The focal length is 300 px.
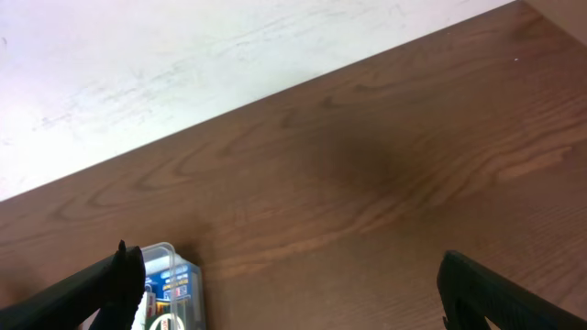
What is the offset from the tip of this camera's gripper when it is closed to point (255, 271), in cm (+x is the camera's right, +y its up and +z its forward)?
(-5.5, -13.5, 37.3)

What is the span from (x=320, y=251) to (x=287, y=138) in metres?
0.228

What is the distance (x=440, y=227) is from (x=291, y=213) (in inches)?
9.02

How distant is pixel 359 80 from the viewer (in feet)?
2.006

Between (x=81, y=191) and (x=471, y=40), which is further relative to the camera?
(x=81, y=191)

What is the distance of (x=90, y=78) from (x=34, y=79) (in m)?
0.081

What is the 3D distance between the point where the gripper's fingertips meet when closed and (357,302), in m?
0.365

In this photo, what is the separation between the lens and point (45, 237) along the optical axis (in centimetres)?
60.7

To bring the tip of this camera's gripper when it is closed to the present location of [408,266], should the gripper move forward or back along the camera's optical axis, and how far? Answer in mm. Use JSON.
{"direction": "forward", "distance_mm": 323}

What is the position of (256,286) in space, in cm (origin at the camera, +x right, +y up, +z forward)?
(-5.3, -18.9, 45.6)

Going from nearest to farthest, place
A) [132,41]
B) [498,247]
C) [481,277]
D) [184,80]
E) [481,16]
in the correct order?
[481,277], [498,247], [132,41], [184,80], [481,16]

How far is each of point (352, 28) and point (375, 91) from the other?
128 mm

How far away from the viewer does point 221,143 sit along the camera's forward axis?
0.618 m

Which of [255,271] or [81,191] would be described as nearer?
[255,271]

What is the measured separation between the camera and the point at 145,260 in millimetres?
440

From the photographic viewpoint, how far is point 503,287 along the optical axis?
7.0 centimetres

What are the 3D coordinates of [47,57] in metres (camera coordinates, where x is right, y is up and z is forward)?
(-0.385, 0.168, 0.466)

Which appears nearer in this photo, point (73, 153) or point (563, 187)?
point (563, 187)

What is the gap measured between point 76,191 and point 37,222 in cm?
10.0

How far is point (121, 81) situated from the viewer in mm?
531

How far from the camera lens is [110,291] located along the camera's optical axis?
0.257 ft

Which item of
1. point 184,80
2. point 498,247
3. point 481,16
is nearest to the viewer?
point 498,247

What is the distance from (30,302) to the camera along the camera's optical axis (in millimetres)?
61

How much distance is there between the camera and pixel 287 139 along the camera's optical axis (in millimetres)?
581

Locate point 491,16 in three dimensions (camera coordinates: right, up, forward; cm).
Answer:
(41.5, 30.4, 61.0)

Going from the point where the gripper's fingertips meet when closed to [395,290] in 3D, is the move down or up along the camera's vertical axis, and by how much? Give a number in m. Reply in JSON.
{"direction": "down", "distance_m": 0.139}

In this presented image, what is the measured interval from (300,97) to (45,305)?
597 millimetres
